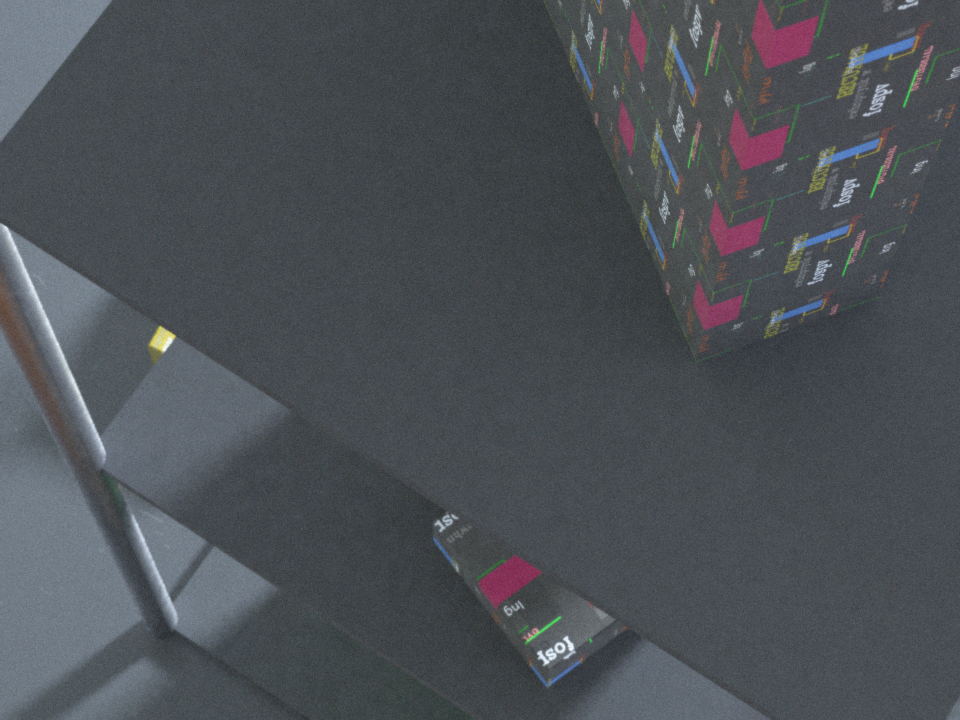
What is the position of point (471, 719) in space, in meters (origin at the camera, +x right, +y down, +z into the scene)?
(-0.004, 0.167, 1.265)

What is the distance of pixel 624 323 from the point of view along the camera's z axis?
0.770 m

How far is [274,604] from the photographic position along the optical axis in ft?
4.209

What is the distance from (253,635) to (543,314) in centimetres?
54.1

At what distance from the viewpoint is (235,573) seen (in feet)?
4.224

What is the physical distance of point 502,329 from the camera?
770 mm

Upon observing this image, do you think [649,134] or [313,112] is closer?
[649,134]

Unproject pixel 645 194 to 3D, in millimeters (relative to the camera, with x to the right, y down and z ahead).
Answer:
(46, -46, 754)

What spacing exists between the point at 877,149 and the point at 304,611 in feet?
2.206

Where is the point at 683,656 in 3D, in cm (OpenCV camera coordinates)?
(5.5, 8.0, 74.0)

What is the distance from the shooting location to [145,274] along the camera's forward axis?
0.775m

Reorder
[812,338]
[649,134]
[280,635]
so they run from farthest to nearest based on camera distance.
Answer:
[280,635]
[812,338]
[649,134]

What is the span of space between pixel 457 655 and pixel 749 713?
0.109 m

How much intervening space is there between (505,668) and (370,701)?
0.273 m

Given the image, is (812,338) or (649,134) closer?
(649,134)

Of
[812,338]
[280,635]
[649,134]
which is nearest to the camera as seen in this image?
[649,134]

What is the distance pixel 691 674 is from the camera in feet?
3.297

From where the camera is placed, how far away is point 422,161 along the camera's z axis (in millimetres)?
786

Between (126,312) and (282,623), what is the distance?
0.581 ft

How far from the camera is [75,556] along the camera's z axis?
1.298m

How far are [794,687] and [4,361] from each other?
67.8 cm

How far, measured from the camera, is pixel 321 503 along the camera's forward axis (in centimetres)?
102.6

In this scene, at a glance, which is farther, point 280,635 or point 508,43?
point 280,635
